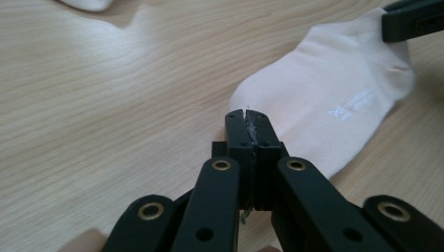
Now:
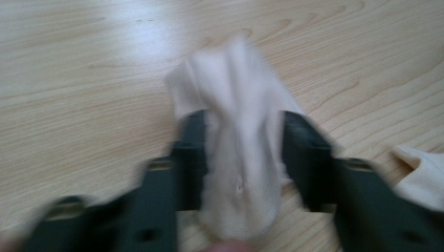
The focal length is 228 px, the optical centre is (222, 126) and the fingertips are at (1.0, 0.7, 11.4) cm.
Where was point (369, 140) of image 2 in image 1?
[273, 45]
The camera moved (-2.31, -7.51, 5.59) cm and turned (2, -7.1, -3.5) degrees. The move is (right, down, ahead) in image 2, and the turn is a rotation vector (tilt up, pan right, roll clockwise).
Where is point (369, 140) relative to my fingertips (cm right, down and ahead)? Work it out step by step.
Match in image 1: (273, 45)
Lens distortion: small
With the camera's turn undone = (273, 45) rotated by (-2, 7.1, 3.5) degrees = (308, 55)
Shift in y = 55 - 140 = -85 px
Pixels from centre = 55 - 126 = -71 px
Depth = (focal length × move down - pixels from centre × move ahead) / shift = (228 × (-7.51) - (-71) × 5.59) / (-85) = (-1712.28 - (-396.89)) / (-85) = -1315.39 / (-85) = 15.5 cm
Right of the camera = (x - centre x) × depth / focal length = (369 - 222) × 15.5 / 228 = 10.0 cm
Down from the camera = (y - centre y) × depth / focal length = (140 - 126) × 15.5 / 228 = 1.0 cm
Offset = (right, down, depth) - fingertips = (10.0, 1.0, 15.5) - (1.0, 0.7, 11.4) = (9.0, 0.3, 4.1) cm
Between the fingers? no
